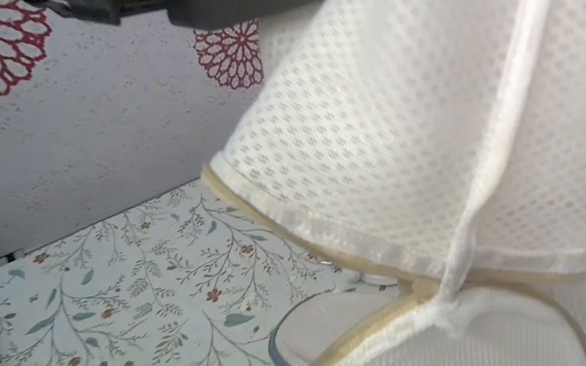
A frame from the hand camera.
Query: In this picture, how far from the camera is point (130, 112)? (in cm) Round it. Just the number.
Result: 74
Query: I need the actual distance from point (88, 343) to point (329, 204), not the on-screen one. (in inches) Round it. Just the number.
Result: 19
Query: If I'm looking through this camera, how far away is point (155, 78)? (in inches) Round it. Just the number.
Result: 29
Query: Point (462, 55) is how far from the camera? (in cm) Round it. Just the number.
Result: 12
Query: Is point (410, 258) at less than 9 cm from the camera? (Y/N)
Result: N.
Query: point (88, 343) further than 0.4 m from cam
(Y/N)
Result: Y.
